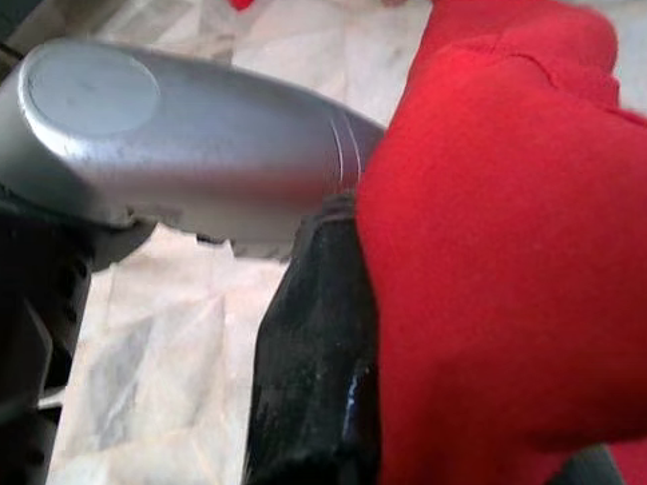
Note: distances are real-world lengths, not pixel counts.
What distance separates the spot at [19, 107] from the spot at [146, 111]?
0.048 m

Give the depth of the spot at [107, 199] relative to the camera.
0.231 m

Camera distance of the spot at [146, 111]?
0.231 m

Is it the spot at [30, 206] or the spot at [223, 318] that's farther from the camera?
the spot at [223, 318]

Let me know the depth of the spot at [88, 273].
0.255 m

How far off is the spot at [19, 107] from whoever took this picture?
0.213 m

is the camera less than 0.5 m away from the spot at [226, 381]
nope

